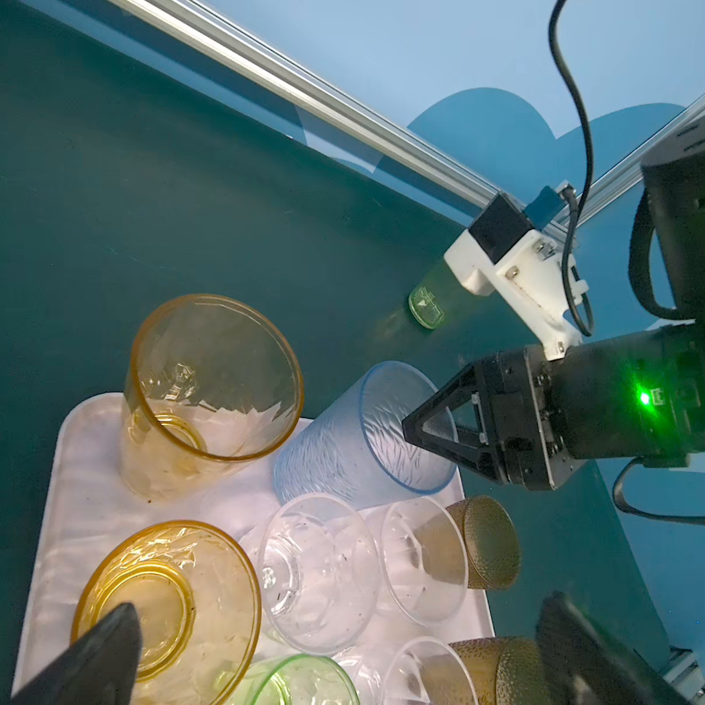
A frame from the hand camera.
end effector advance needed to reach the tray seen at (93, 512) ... 12.8 cm
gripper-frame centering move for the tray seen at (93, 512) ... 15.0 cm to the left, 8.7 cm down
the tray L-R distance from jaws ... 15.0 cm to the left
